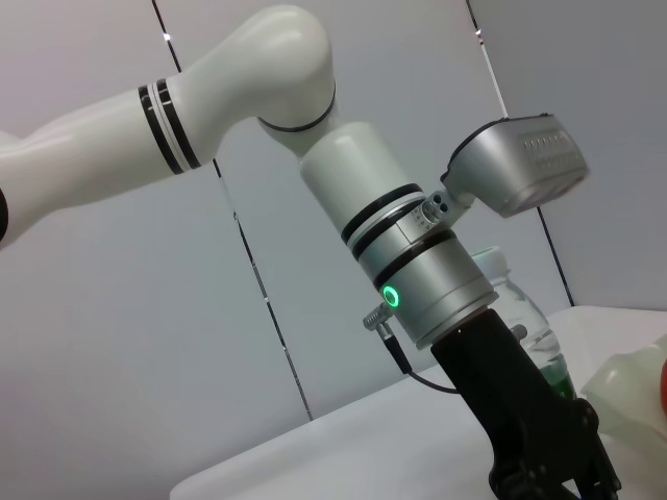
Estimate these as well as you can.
The camera is separated from the spot at pixel column 69, row 406 by 77.0 cm.
Looking through the camera, the spot at pixel column 168, row 381 is about 79.4 cm away.
Between the spot at pixel column 318, row 341 and the spot at pixel column 649, row 472, the one that comes first in depth is the spot at pixel column 649, row 472.
